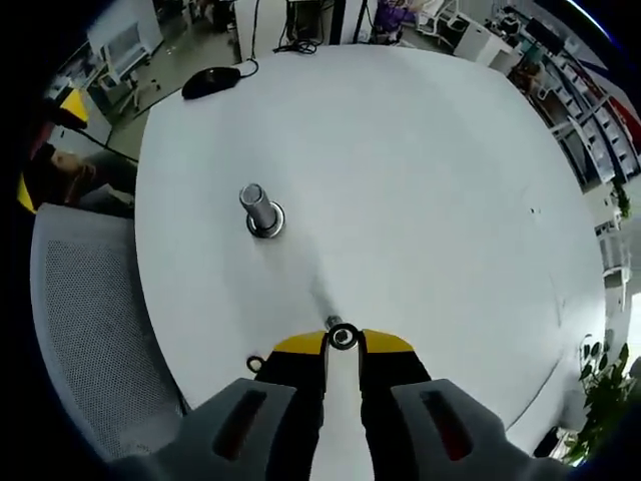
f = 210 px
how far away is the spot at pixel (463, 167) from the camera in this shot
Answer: ~25.2 centimeters
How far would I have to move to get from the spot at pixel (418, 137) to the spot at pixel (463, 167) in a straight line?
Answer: ~7.9 centimeters
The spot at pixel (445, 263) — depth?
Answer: ~21.2 centimeters
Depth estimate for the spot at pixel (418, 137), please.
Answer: ~25.5 centimeters
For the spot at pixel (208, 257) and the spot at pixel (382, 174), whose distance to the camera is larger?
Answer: The spot at pixel (382, 174)
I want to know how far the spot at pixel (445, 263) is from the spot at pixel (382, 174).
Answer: ~12.2 centimeters
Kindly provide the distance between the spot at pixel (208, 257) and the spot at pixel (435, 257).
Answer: ~23.8 centimeters
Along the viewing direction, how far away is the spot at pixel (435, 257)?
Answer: ~21.2 centimeters
